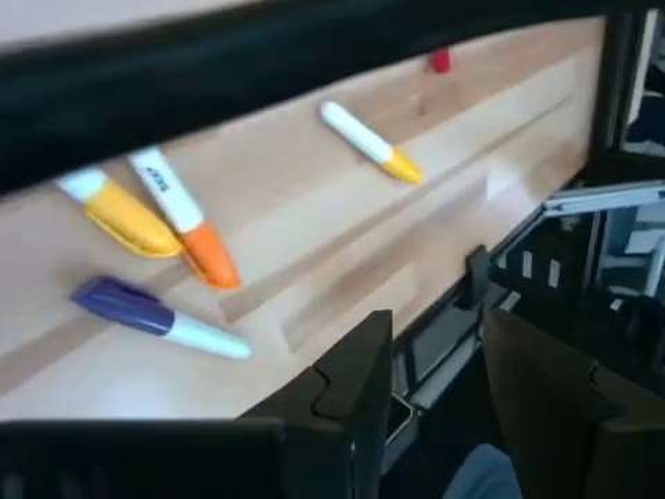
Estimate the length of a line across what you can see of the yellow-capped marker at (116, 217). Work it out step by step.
Real span ~ 1.5 cm
Edge pixels: (106, 230), (133, 199)
Span in pixels = sqrt((133 - 106)**2 + (230 - 199)**2) = 41 px
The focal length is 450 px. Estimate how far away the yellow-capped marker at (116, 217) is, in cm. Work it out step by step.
Distance from the camera = focal length * real span / span in pixels = 450 * 1.5 / 41 = 16.5 cm
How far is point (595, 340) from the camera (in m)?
0.667
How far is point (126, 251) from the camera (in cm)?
17.2
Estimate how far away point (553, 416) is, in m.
0.071
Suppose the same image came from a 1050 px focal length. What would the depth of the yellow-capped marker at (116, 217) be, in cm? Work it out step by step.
Distance from the camera = focal length * real span / span in pixels = 1050 * 1.5 / 41 = 38.4 cm
